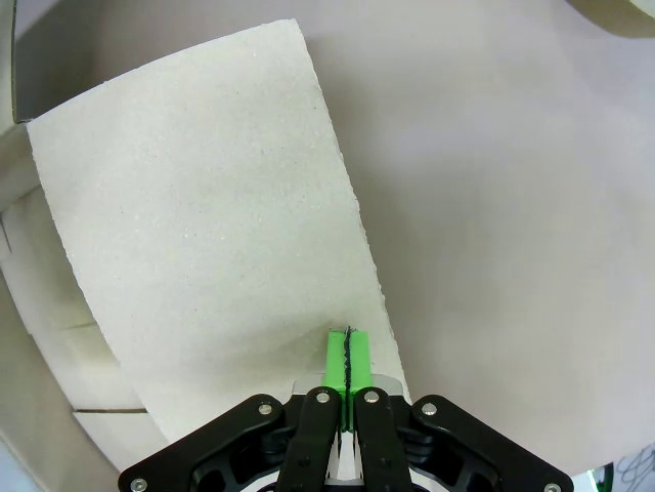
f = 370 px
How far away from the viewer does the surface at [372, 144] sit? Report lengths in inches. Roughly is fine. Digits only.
8

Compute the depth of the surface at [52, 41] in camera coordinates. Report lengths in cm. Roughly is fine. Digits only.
22

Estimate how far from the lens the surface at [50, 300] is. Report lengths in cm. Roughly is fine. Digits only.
30

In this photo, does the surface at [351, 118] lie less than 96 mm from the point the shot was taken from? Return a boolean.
false

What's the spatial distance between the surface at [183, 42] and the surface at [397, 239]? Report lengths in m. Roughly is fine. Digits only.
0.19

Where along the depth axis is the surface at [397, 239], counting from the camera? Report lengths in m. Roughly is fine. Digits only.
0.22

